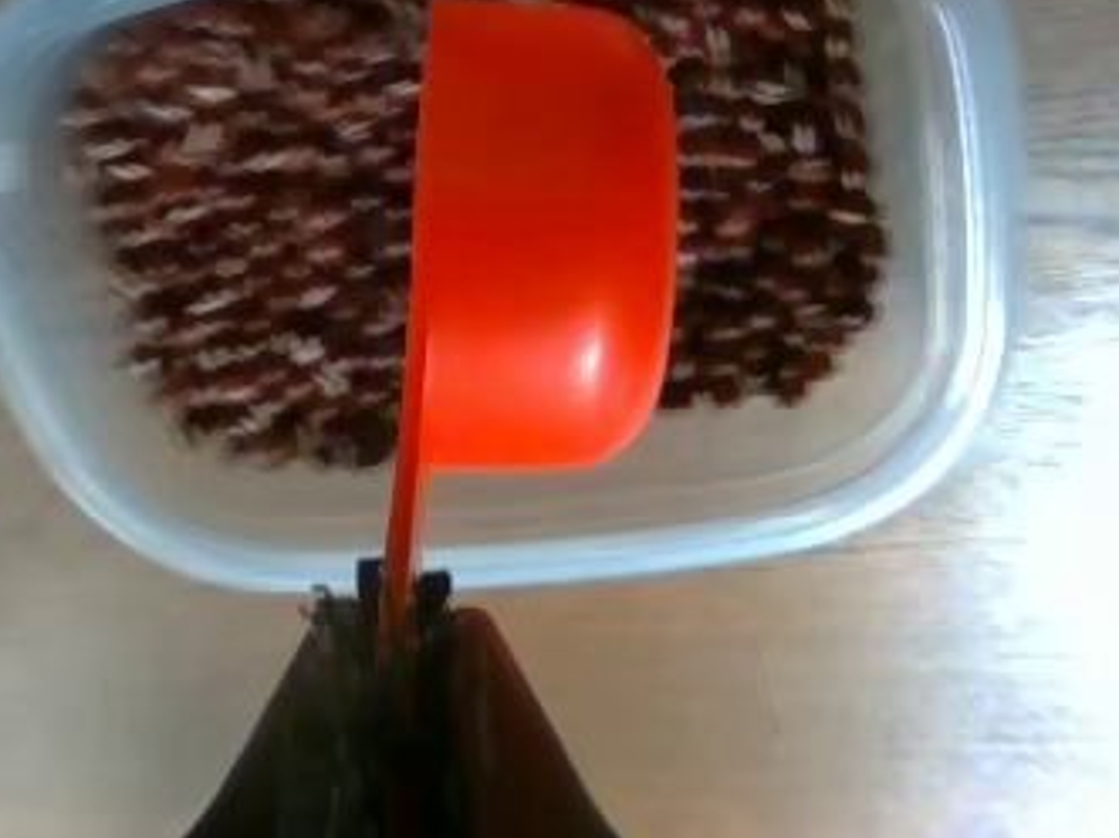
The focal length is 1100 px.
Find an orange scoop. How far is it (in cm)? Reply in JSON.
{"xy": [549, 194], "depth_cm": 11.0}
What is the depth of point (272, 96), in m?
0.188
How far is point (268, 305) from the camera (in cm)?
20.3
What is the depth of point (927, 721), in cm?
28.6
